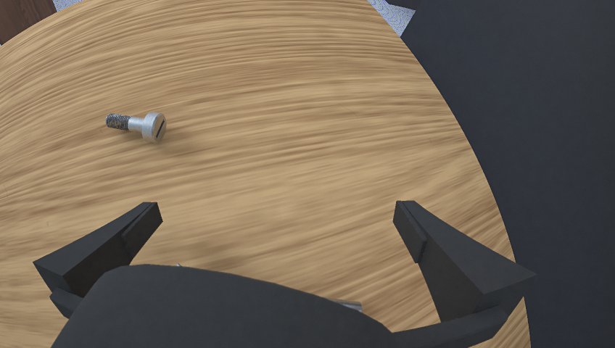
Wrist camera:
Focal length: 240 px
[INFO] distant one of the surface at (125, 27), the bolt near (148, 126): The surface at (125, 27)
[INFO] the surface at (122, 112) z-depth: 13.8 cm
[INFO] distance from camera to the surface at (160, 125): 13.0 cm
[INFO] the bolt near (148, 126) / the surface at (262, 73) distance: 9.5 cm
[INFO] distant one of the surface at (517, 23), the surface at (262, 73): The surface at (517, 23)
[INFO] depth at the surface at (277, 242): 13.0 cm
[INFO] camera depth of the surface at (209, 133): 14.7 cm
